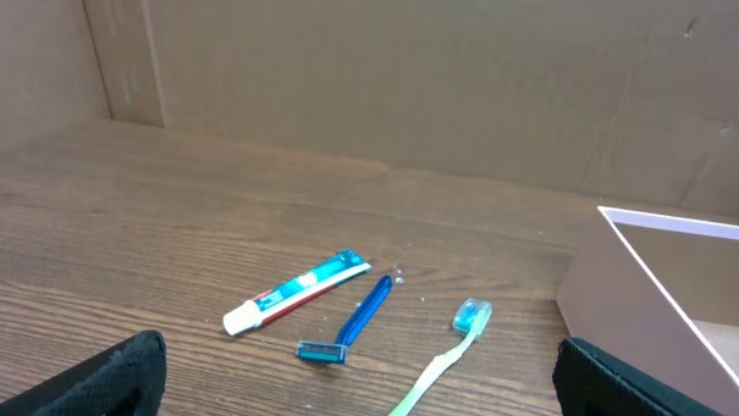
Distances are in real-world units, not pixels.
The distance separating point x=125, y=72 and point x=323, y=215 is roughly forty-two centimetres.
Point x=524, y=68 lies at roughly fifty-two centimetres from the camera.
In camera coordinates, point x=285, y=247 has a depth of forty centimetres.
Of point x=34, y=334 and point x=323, y=215, the more remote from the camera is point x=323, y=215.
